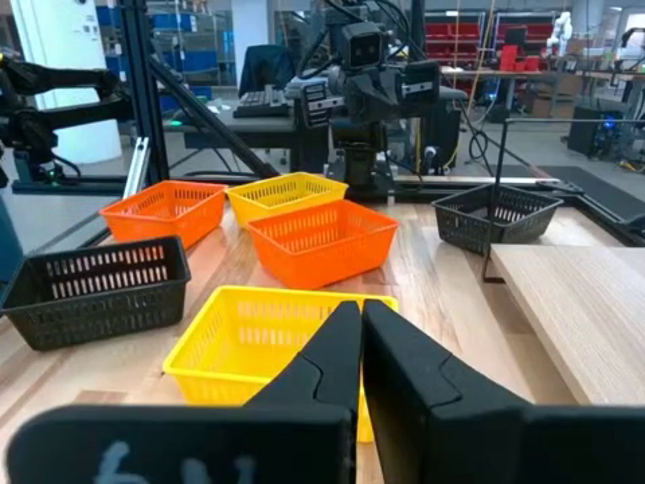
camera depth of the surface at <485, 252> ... 55.3 centimetres.
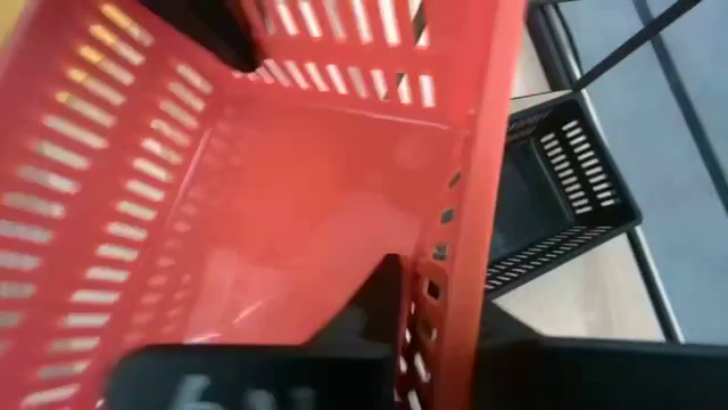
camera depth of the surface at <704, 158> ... 150.9 centimetres.
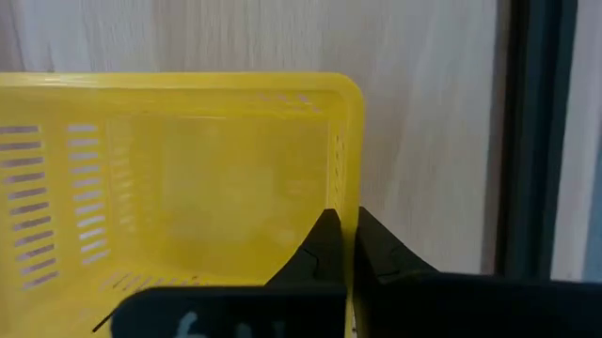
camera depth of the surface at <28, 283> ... 14.1 centimetres.
